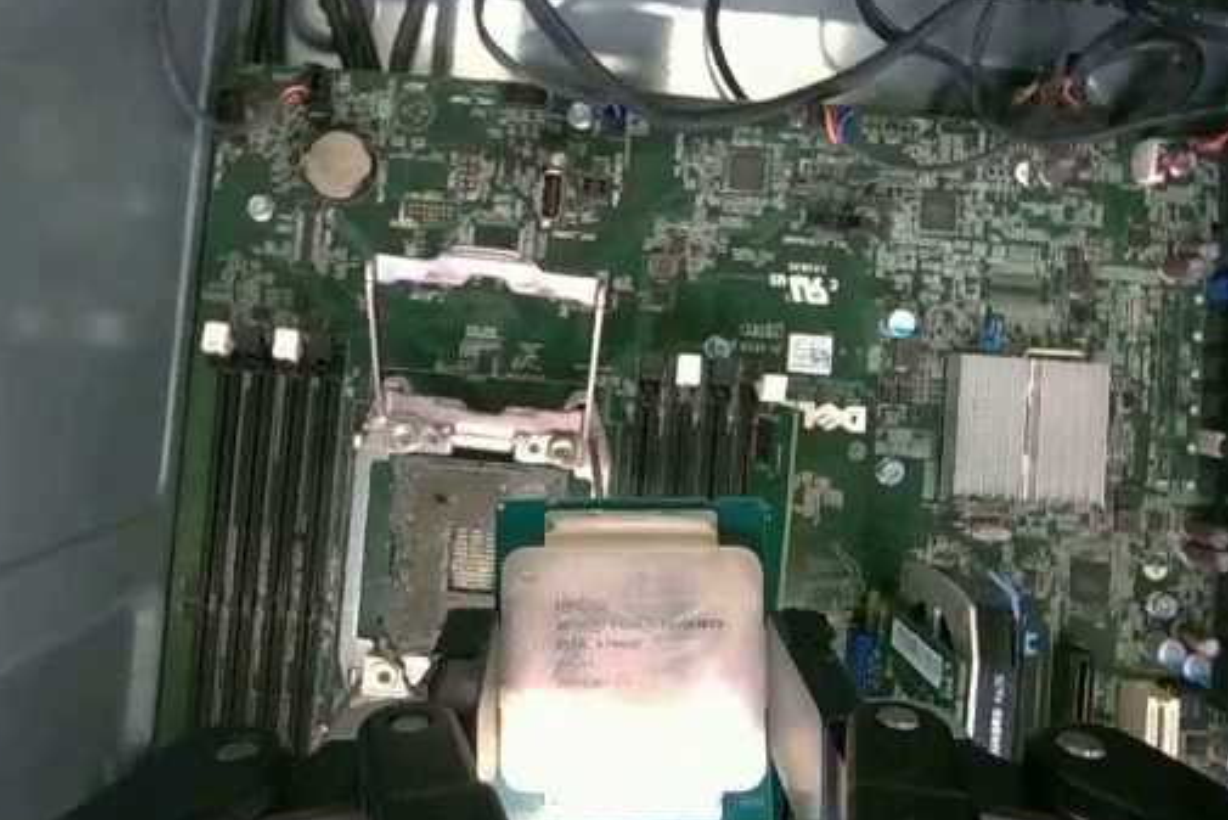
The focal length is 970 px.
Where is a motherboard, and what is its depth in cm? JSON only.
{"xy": [915, 351], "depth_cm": 28.4}
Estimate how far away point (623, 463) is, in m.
0.286
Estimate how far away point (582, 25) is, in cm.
30.8
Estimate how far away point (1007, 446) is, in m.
0.275
